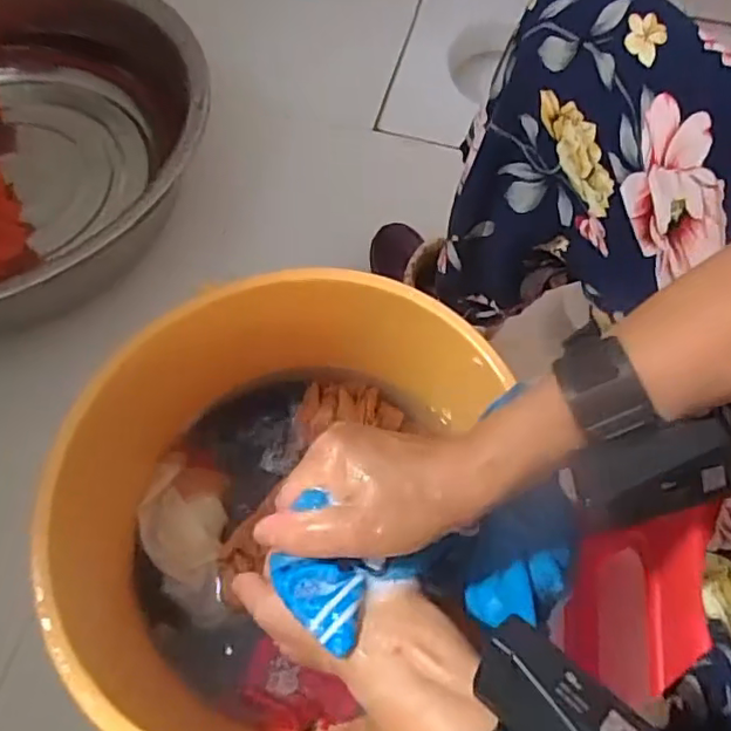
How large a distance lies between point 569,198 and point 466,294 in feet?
0.518

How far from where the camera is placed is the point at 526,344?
0.811m

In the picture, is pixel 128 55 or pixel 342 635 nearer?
pixel 342 635

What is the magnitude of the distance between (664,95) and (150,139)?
761mm

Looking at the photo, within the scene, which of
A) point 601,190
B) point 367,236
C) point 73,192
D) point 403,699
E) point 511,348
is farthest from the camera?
point 367,236

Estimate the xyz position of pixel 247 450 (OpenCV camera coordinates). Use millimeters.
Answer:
(-96, 66, 579)

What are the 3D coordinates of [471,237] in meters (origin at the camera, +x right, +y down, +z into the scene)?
(0.093, -0.113, 0.565)

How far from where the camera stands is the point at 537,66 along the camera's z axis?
0.436 metres

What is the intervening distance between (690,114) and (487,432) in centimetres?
23.4

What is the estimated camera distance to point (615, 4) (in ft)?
1.303

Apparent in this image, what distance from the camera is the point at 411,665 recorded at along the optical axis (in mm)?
331

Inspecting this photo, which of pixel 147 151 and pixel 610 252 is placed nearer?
pixel 610 252

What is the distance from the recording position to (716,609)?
38.6cm

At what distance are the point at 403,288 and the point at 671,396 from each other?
228mm

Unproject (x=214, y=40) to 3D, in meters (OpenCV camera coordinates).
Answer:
(-0.382, -0.833, 1.623)

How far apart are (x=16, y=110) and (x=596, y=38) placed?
85.7 centimetres

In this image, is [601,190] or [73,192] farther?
[73,192]

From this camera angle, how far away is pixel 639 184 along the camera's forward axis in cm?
41.3

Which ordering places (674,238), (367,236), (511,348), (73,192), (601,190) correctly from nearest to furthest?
(674,238)
(601,190)
(511,348)
(73,192)
(367,236)

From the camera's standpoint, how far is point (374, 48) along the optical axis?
66.09 inches

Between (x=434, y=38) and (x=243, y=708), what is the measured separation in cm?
108.2

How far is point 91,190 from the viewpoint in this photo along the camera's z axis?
91.7 centimetres

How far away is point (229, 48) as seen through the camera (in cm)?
164.6
